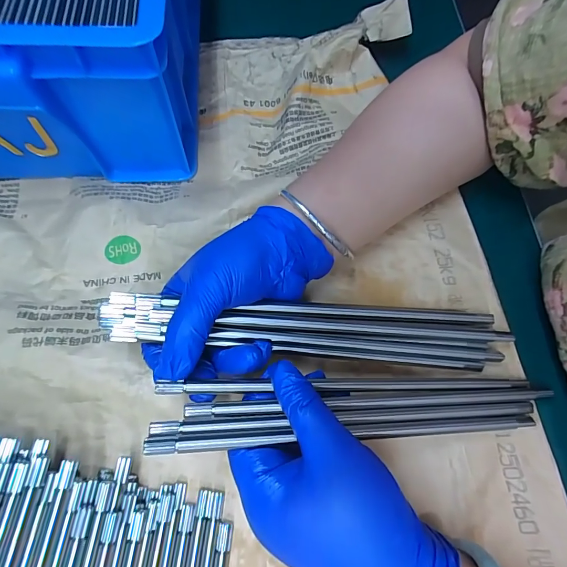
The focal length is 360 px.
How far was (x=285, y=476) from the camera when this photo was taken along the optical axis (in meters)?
0.167

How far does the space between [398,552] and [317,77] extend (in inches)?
13.20

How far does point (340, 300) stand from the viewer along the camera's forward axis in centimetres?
26.1

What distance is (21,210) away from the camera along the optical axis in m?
0.294

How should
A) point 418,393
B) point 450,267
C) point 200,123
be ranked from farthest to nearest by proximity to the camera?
point 200,123 > point 450,267 > point 418,393

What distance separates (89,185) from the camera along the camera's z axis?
0.961ft

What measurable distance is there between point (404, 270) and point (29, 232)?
29.3 centimetres

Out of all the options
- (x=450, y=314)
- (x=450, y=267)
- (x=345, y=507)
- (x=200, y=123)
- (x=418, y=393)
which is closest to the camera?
(x=345, y=507)

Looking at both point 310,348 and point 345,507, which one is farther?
point 310,348

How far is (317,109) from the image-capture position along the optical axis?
308mm

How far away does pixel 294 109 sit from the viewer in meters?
0.299

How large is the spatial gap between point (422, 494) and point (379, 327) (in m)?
0.102

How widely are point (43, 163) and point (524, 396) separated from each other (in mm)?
390

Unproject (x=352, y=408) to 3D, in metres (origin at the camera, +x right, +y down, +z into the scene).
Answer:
(0.038, 0.070, 0.203)

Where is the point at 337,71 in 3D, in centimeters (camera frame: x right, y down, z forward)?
(4.8, -18.7, 31.9)

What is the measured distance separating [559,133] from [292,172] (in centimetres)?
17.6

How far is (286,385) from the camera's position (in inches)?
7.30

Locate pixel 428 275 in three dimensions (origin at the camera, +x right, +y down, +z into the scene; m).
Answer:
(0.109, -0.006, 0.271)

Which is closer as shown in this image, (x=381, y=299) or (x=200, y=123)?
(x=381, y=299)

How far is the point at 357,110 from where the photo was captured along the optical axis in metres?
0.322

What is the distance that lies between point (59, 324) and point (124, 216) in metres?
0.089

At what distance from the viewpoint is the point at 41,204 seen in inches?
11.71

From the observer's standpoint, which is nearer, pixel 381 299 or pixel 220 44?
pixel 381 299
